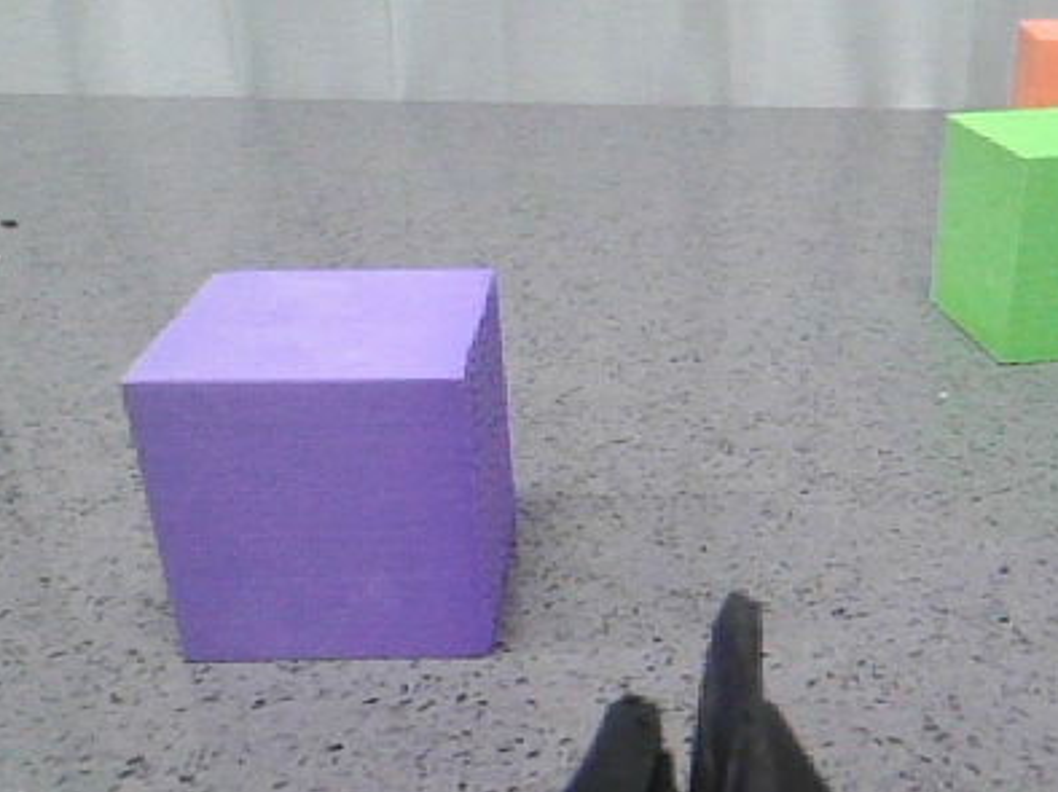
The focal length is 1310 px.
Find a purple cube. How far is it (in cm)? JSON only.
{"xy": [315, 409], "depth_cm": 23.3}
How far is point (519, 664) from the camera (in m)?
0.256
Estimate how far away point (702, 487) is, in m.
0.322
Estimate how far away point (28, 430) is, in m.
0.353
